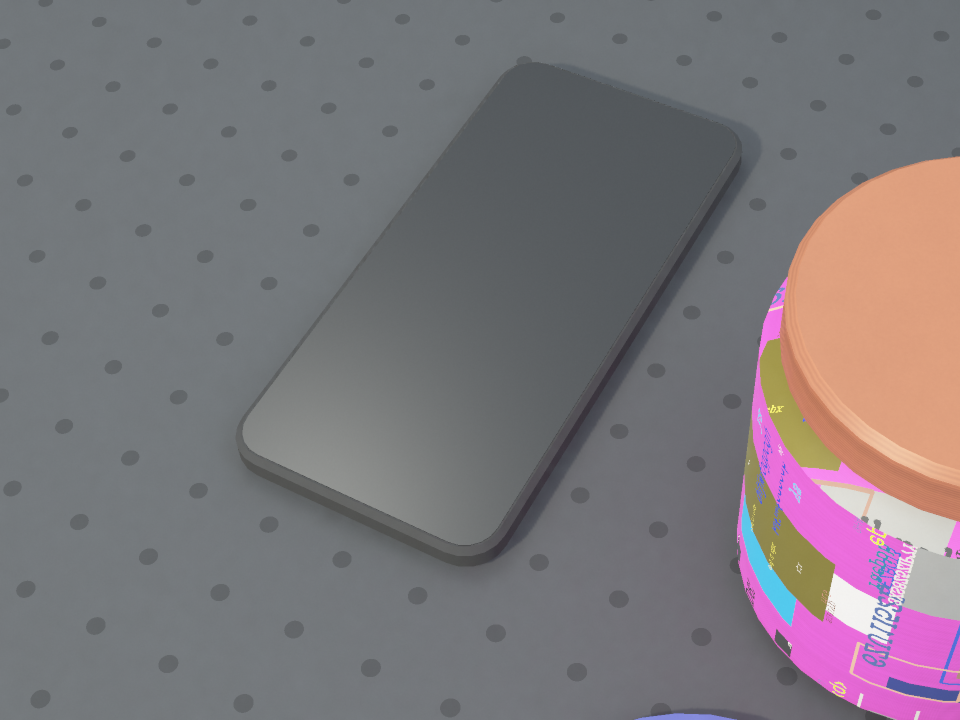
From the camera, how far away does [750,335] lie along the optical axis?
442 millimetres

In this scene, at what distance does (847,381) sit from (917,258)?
33 millimetres

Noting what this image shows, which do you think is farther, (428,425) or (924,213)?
(428,425)

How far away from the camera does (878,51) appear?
1.646 ft

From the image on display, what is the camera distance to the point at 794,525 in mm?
343

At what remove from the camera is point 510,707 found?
0.384m

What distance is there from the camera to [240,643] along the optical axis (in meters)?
0.398

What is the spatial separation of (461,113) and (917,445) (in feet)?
0.741

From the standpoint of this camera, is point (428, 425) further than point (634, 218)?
No

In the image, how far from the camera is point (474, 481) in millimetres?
411

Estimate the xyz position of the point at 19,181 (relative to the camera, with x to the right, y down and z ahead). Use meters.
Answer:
(-0.132, -0.051, 0.490)

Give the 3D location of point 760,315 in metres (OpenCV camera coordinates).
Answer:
(0.073, -0.012, 0.446)

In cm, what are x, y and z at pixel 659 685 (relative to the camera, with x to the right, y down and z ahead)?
(4.1, 7.3, 38.5)

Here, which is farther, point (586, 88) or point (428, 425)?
point (586, 88)

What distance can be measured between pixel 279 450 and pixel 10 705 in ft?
0.283

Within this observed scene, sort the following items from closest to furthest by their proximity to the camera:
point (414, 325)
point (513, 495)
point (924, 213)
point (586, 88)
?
point (924, 213), point (513, 495), point (414, 325), point (586, 88)

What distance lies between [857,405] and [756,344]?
0.426 ft

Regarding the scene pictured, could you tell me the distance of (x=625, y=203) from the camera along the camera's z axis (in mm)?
461

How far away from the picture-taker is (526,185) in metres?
0.467

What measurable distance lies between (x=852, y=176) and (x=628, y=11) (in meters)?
0.092

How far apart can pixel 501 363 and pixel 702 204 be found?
0.075 metres

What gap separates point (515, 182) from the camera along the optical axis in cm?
46.8

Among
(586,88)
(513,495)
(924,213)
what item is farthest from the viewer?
(586,88)
